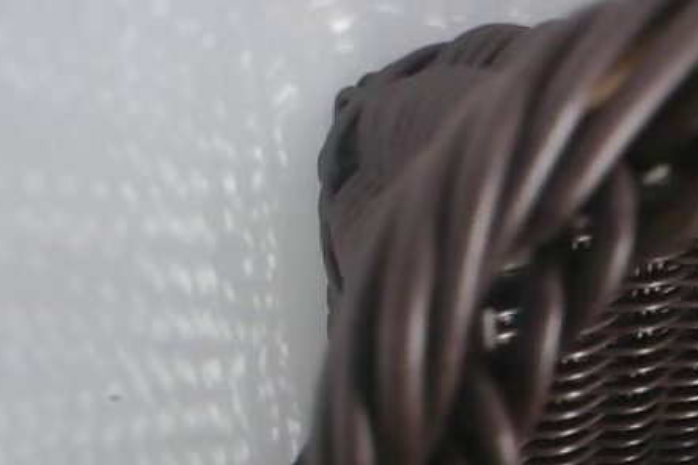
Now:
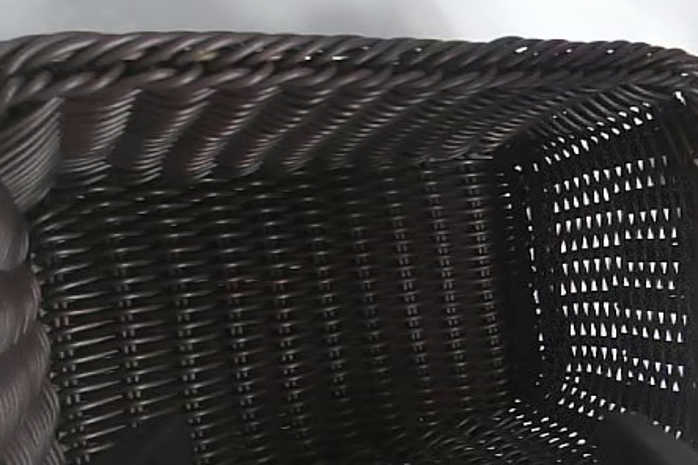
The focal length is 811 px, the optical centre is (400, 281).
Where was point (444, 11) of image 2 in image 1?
out of view
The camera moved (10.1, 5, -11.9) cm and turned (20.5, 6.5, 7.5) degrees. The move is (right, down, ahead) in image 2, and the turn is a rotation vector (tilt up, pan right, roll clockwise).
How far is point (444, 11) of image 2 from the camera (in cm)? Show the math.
Match in image 1: out of view, so can't triangulate
Estimated depth: about 38.0 cm
